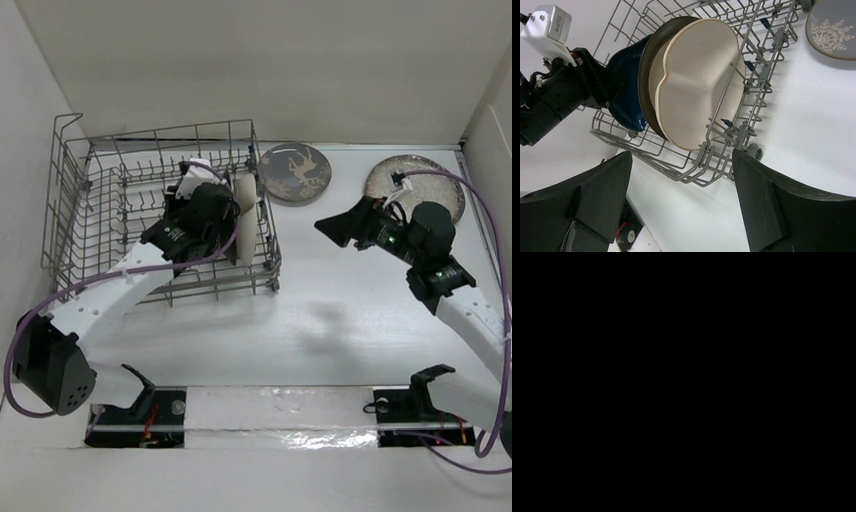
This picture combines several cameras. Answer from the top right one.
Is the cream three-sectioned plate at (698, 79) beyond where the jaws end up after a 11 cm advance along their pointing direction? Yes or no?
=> Yes.
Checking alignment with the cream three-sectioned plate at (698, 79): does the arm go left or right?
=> Right.
